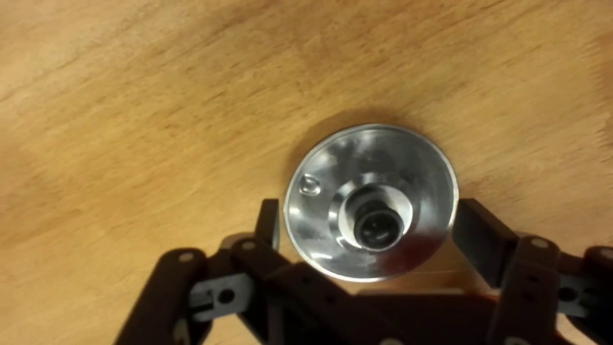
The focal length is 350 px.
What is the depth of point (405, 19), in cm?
16.0
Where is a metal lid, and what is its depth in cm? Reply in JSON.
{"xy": [369, 207], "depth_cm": 16.8}
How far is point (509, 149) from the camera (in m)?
0.183
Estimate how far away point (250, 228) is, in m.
0.195
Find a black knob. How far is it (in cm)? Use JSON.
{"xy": [377, 228], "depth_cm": 16.8}
